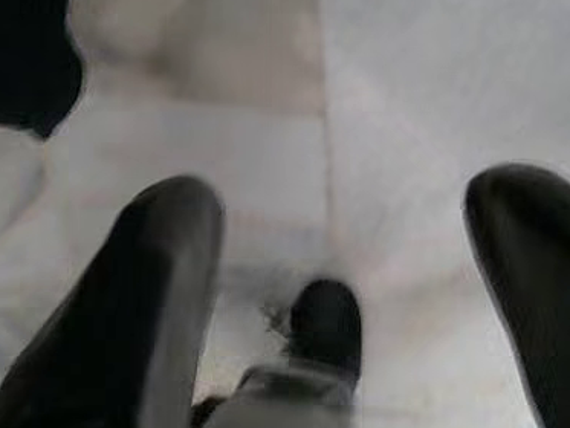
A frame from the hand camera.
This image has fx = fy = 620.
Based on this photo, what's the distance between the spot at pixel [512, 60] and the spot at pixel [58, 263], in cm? Estimated: 51.0 cm.
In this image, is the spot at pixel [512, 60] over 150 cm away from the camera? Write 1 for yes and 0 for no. 0
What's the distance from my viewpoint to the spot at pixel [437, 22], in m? Estimated at 0.598 m.
